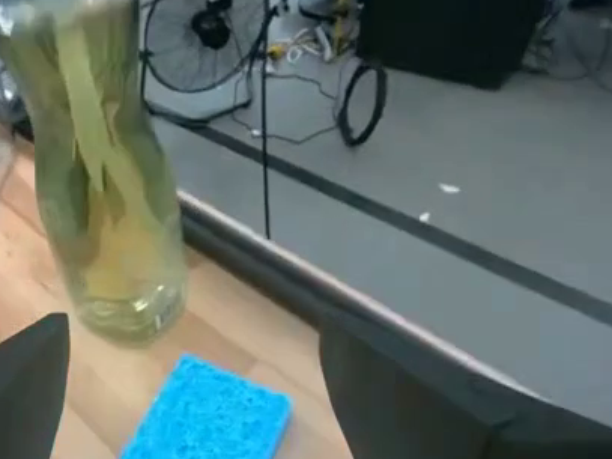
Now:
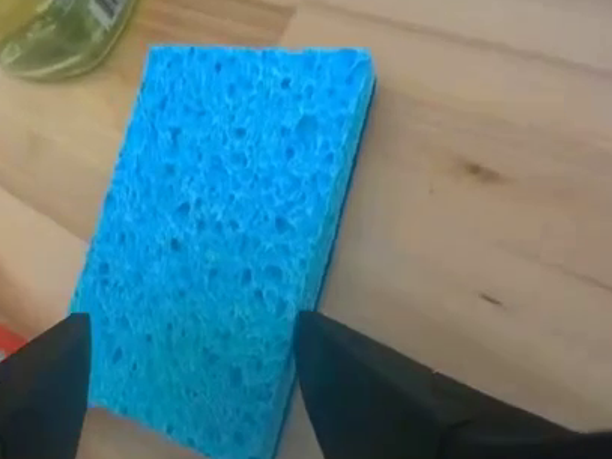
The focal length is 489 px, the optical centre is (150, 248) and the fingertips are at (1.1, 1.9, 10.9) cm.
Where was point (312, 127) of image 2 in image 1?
[259, 426]
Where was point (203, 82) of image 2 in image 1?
[208, 383]
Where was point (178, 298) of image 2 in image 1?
out of view
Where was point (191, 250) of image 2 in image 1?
out of view
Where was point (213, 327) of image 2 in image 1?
out of view
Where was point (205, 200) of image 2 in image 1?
[196, 447]
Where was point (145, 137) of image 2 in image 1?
[170, 401]
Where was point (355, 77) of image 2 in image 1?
[283, 409]
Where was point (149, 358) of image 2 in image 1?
out of view
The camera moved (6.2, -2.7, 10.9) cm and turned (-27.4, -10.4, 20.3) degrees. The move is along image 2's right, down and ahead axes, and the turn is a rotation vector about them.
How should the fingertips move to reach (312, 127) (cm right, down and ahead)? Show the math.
In image 1: (259, 426)
Lens distortion: small
Corrected for the turn = (259, 426) rotated by (27.4, 10.4, -20.3) degrees = (367, 126)
Parallax in x = 367 − 312 = 55 px
Pixels from centre = 367 − 150 = 217 px
Depth = (focal length × move right − pixels from centre × move ahead) / parallax = (489 × 6.2 − 217 × 10.9) / 55 = (3031.8 − 2365.3) / 55 = 666.5 / 55 = 12.1 cm
Right of the camera = (x − centre x) × depth / focal length = (312 − 150) × 12.1 / 489 = 4.0 cm
Down from the camera = (y − centre y) × depth / focal length = (127 − 248) × 12.1 / 489 = -3.0 cm
From the fingertips = (right, down, depth) − fingertips = (4.0, -3.0, 12.1) − (1.1, 1.9, 10.9) = (2.9, -4.9, 1.2) cm
If I closed now, would that point be between the fingertips? no
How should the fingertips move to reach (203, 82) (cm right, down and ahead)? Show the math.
In image 1: (208, 383)
Lens distortion: small
Corrected for the turn = (208, 383) rotated by (27.4, 10.4, -20.3) degrees = (303, 103)
Parallax in x = 303 − 203 = 100 px
Pixels from centre = 303 − 150 = 153 px
Depth = (focal length × move right − pixels from centre × move ahead) / parallax = (489 × 6.2 − 153 × 10.9) / 100 = (3031.8 − 1667.7) / 100 = 1364.1 / 100 = 13.6 cm
Right of the camera = (x − centre x) × depth / focal length = (203 − 150) × 13.6 / 489 = 1.5 cm
Down from the camera = (y − centre y) × depth / focal length = (82 − 248) × 13.6 / 489 = -4.6 cm
From the fingertips = (right, down, depth) − fingertips = (1.5, -4.6, 13.6) − (1.1, 1.9, 10.9) = (0.4, -6.5, 2.7) cm
If I closed now, would that point be between the fingertips? no
